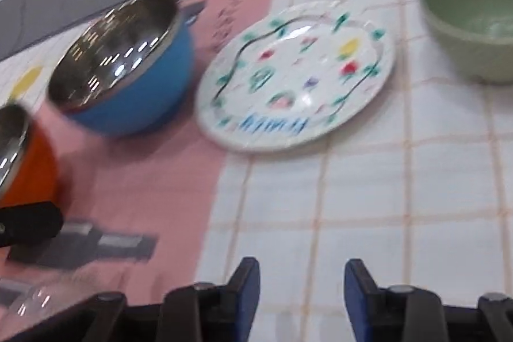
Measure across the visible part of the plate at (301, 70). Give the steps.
Actual size ~ 14.9 cm
Opposite edges: (199, 124), (387, 30)
Size in pixels = sqrt((387 - 199)**2 + (124 - 30)**2) = 210 px
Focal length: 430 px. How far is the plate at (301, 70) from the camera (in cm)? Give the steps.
Distance from the camera = focal length * actual size / size in pixels = 430 * 14.9 / 210 = 30.5 cm
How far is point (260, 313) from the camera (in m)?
0.215
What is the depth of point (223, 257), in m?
0.242
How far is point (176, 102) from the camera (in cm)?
33.8
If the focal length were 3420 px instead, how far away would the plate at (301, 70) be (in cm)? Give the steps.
Distance from the camera = focal length * actual size / size in pixels = 3420 * 14.9 / 210 = 242.7 cm
